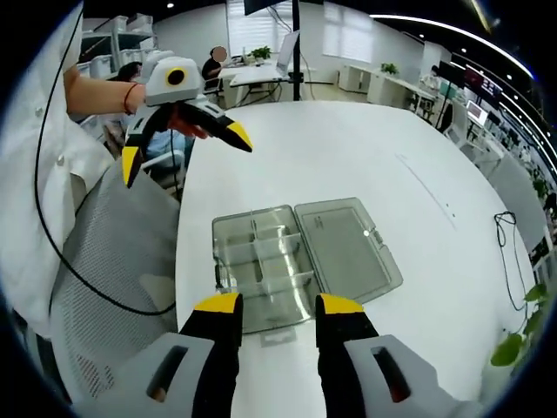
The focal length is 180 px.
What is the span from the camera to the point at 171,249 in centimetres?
27.8

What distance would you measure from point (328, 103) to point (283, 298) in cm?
80.9

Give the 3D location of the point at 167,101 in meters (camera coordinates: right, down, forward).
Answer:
(-0.142, -0.143, 0.171)

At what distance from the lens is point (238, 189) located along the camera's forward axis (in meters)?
0.352

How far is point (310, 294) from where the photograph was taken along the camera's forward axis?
8.70 inches

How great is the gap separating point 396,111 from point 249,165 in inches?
36.73

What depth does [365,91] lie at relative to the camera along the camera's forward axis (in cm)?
360.9

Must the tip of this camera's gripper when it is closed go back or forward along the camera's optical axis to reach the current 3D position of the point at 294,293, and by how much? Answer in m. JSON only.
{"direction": "forward", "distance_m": 0.101}

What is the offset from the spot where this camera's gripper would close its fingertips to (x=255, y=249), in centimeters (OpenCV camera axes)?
(-3.5, -1.5, 10.8)

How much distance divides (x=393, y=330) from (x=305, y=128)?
0.548m

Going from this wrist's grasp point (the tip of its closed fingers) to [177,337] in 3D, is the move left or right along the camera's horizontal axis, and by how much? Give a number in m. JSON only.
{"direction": "left", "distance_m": 0.045}

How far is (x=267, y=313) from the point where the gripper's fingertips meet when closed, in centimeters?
10.8

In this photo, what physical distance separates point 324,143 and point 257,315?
17.15 inches

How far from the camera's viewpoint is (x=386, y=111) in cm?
72.8

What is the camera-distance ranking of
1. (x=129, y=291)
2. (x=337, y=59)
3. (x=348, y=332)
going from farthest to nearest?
(x=337, y=59) → (x=129, y=291) → (x=348, y=332)

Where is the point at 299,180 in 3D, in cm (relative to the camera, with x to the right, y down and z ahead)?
(4.1, -6.6, 36.5)

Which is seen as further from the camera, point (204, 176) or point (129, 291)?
point (204, 176)

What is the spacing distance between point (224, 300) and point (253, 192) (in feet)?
0.883

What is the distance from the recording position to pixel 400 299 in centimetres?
20.8

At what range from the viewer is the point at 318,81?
393.6cm

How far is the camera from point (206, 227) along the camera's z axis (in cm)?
29.5

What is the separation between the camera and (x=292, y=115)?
591mm

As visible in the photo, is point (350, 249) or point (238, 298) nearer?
point (238, 298)

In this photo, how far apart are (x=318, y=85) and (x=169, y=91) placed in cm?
495.6

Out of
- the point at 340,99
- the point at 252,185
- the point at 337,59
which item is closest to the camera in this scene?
the point at 252,185

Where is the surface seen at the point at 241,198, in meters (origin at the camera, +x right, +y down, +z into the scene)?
(-0.070, -0.028, 0.337)

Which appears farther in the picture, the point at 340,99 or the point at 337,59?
the point at 337,59
